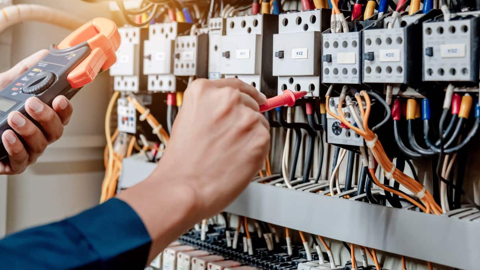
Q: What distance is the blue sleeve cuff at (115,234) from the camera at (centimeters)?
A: 77.0 cm
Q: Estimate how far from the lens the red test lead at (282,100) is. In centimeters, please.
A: 101.6 cm
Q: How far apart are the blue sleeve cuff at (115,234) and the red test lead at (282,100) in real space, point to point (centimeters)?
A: 34.3 cm
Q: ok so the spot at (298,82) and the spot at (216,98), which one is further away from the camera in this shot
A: the spot at (298,82)
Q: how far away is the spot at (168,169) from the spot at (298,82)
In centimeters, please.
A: 44.4 cm
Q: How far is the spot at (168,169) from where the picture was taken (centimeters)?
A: 83.9 cm
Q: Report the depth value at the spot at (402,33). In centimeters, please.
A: 107.4 cm
